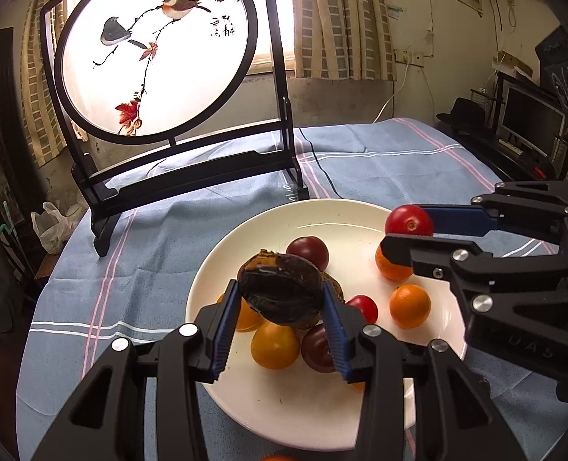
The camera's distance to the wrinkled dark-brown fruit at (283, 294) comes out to 98 mm.
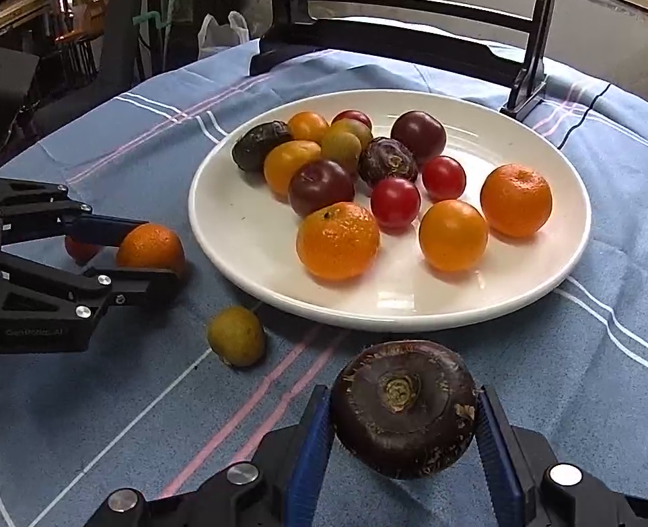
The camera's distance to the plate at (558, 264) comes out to 187 mm.
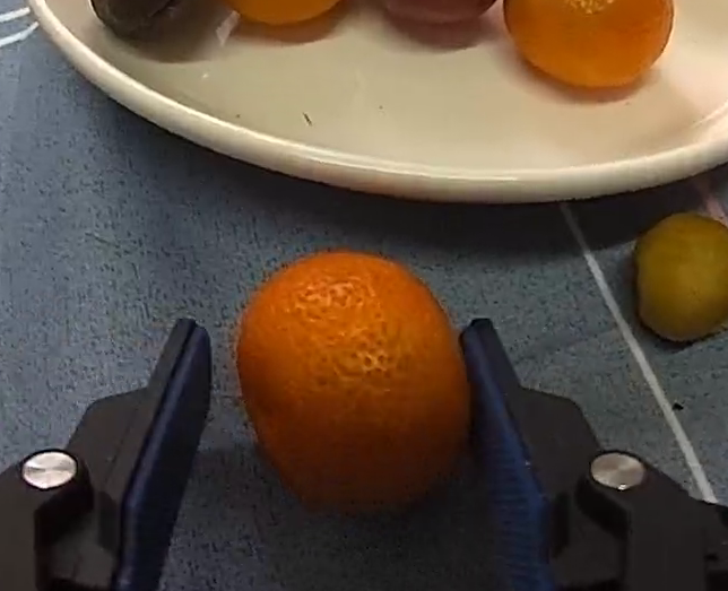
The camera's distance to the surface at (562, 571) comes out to 73 mm.
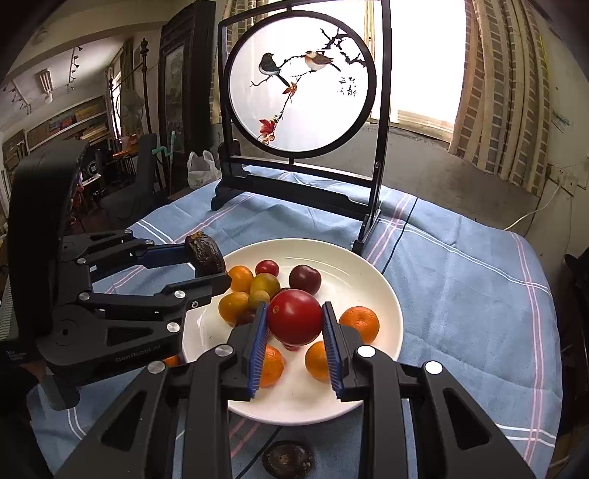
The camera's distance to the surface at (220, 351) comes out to 73 mm.
